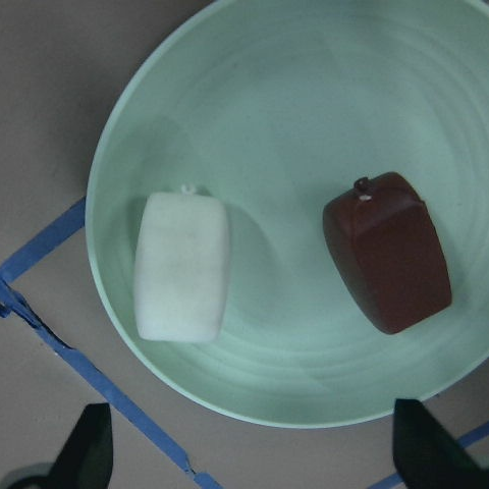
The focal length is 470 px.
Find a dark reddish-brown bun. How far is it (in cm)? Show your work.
Position in the image: (389, 264)
Endpoints: (354, 183), (423, 319)
Apparent span = √((423 - 354)² + (319 - 183)²) = 153 px
Real span ≈ 6.1 cm
Distance from the camera = focal length × real span / apparent span = 470 × 6.1 / 153 = 18.7 cm
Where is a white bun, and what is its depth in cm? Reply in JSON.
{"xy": [181, 266], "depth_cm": 17.9}
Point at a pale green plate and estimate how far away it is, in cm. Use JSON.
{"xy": [291, 122], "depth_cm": 19.8}
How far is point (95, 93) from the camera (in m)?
0.194
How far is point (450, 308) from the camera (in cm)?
22.7
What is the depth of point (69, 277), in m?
0.225
